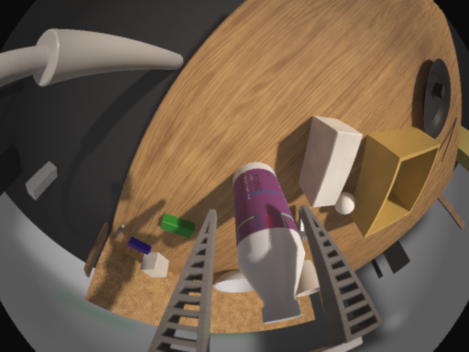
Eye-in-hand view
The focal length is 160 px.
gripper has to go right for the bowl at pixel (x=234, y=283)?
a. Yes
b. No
b
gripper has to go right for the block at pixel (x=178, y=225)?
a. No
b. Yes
a
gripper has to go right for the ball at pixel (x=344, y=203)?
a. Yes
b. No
a
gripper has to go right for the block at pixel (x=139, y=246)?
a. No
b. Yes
a
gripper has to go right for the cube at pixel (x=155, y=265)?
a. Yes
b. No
b
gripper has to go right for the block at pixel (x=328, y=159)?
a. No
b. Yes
b
